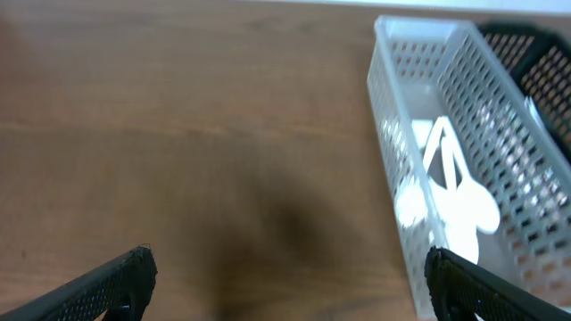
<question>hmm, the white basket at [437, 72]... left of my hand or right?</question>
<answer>Right</answer>
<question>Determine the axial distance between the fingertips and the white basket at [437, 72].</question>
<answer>35.9 cm</answer>
